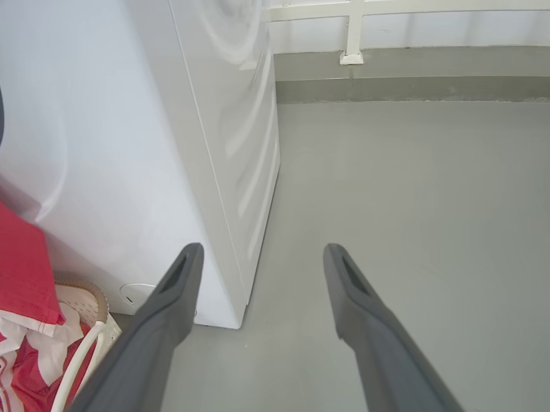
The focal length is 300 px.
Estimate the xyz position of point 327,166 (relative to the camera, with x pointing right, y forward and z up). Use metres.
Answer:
(0.117, 0.686, 0.089)

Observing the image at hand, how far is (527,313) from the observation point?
1.318 ft

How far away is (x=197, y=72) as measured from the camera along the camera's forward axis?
0.23m

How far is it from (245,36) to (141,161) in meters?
0.23

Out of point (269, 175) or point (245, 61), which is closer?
point (245, 61)

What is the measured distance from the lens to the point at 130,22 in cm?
15.1

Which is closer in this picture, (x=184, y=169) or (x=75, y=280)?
(x=184, y=169)

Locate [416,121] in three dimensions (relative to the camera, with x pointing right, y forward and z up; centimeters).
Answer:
(36.3, 79.4, 21.8)

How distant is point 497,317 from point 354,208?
0.27 metres

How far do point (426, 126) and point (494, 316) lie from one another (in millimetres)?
513

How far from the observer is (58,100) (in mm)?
194

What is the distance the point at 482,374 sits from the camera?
0.35 m

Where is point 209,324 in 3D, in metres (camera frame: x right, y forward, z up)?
(-0.085, 0.389, -0.154)

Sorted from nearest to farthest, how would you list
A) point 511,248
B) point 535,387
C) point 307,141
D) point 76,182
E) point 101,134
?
point 101,134, point 76,182, point 535,387, point 511,248, point 307,141

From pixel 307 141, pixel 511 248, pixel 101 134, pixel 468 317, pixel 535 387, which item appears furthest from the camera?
pixel 307 141

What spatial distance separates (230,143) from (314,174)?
1.219 feet

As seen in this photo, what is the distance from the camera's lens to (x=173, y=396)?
364 mm

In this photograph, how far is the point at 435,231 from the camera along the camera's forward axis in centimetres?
52.2

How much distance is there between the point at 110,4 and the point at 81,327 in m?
0.41

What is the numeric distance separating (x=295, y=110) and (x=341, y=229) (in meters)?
0.48

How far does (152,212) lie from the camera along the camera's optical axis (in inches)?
9.80

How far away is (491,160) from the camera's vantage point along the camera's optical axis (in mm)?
649
